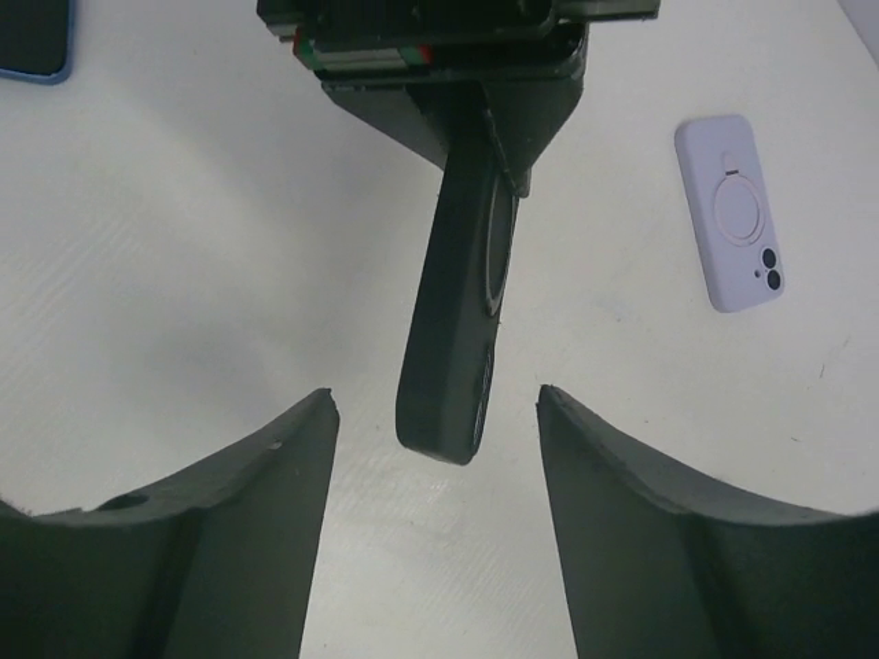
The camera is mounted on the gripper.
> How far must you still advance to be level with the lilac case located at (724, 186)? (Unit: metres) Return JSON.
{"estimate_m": 0.272}
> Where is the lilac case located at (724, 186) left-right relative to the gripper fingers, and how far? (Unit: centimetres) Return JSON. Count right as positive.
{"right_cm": 22.1}
